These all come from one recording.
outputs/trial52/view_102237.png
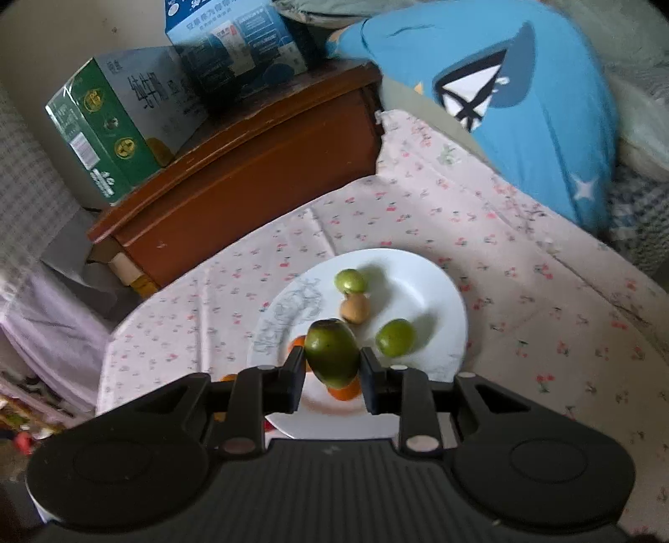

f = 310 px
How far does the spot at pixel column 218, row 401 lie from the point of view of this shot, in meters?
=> 0.084 m.
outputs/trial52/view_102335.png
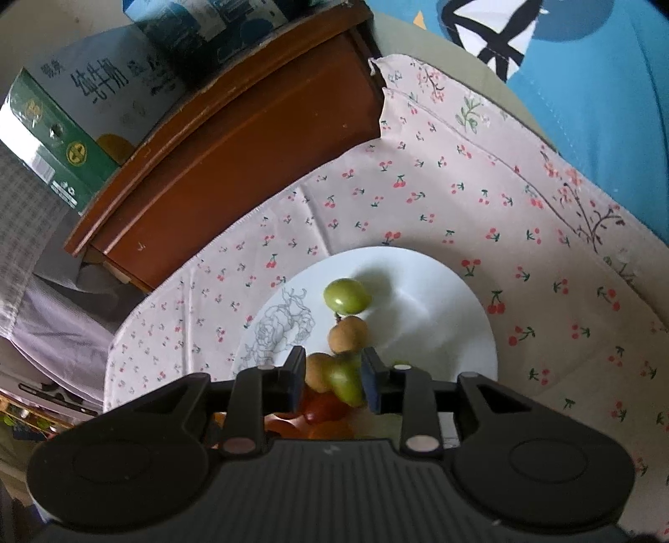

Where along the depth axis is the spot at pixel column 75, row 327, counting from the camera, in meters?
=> 0.500 m.
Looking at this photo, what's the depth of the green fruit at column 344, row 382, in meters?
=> 0.177 m.
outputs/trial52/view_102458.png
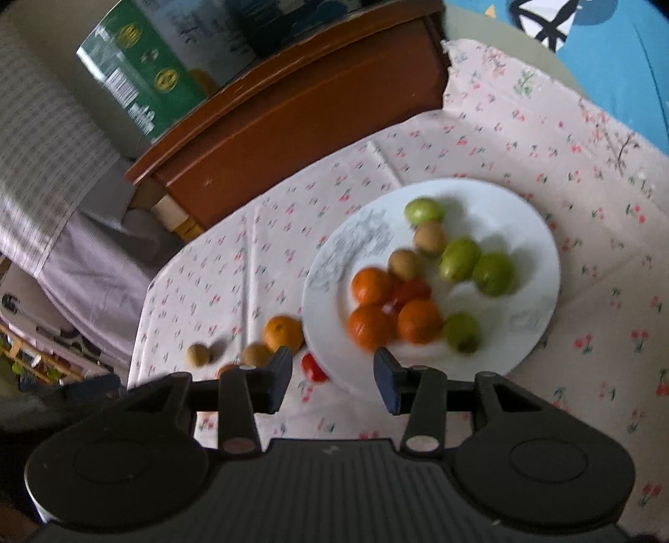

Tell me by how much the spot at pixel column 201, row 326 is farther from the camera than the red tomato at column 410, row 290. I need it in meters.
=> 0.135 m.
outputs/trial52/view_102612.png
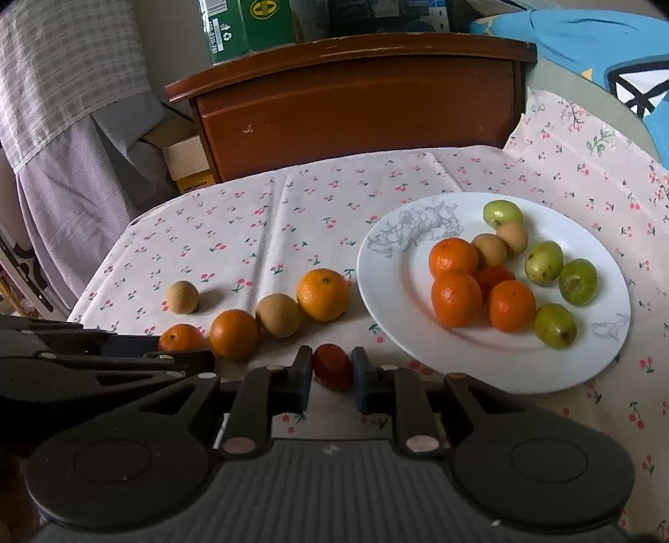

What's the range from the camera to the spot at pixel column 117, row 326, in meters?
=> 0.228 m.
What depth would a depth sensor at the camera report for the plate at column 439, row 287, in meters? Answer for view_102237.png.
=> 0.267 m.
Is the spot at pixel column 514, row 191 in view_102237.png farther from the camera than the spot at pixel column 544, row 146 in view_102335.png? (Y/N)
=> Y.
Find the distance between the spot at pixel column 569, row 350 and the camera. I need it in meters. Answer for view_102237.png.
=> 0.185 m.
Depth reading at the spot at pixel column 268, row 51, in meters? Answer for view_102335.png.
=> 0.235 m.
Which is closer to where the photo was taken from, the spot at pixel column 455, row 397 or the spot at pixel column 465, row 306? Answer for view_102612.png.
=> The spot at pixel column 455, row 397.
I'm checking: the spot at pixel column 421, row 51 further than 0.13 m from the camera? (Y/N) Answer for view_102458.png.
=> Y.
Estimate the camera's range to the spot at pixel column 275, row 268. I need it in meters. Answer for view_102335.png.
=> 0.316 m.
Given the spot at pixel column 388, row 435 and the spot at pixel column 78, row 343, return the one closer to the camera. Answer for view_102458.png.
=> The spot at pixel column 388, row 435.
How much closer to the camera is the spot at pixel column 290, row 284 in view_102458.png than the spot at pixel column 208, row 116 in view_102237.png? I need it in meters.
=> 0.255 m.
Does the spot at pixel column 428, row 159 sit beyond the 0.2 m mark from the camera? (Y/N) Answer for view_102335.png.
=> Y.
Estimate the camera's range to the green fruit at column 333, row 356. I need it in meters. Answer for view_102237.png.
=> 0.135 m.
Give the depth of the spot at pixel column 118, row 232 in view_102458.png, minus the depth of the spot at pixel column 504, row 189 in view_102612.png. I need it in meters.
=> 0.245 m.
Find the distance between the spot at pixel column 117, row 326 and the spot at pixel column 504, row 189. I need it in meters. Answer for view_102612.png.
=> 0.410 m.
